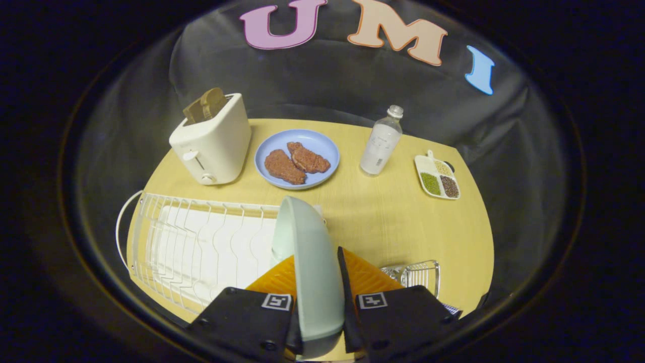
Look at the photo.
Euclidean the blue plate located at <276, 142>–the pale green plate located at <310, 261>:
40.4 centimetres.
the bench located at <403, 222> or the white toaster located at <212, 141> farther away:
The bench.
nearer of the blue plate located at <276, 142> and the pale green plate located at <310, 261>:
The pale green plate.
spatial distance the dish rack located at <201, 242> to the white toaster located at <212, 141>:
23.5 centimetres.
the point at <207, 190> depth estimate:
32.7 centimetres.
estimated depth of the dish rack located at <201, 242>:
25.5 centimetres.
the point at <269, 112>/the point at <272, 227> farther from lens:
The point at <269, 112>.
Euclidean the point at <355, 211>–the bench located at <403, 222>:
11.4 centimetres.
